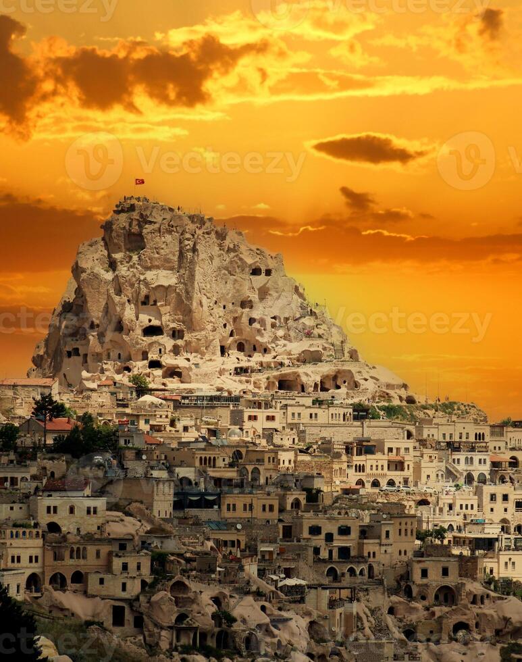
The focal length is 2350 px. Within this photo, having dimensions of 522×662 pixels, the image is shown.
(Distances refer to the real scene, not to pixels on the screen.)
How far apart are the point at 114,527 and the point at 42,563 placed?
4.46 meters

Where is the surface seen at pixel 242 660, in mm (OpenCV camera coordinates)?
(-573, 10339, 73688)

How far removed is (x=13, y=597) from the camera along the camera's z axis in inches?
2815

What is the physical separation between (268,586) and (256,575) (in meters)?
0.85

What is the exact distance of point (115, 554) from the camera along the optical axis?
247 feet

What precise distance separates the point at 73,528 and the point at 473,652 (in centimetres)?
1424

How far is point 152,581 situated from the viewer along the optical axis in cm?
7506

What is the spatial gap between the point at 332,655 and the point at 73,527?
9.61 metres

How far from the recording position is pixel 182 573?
7650cm

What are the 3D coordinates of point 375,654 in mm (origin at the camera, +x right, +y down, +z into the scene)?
(3764, 10595, 76938)

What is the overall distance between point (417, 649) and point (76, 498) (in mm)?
12499

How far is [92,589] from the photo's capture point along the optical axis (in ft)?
244

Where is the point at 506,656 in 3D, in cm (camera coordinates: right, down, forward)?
(835, 1107, 7975)

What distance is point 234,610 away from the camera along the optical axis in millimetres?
75562

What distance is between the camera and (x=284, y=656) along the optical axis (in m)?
74.2

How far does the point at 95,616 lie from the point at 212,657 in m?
3.86

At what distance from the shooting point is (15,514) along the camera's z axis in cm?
7862

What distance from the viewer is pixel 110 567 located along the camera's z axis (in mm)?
75188
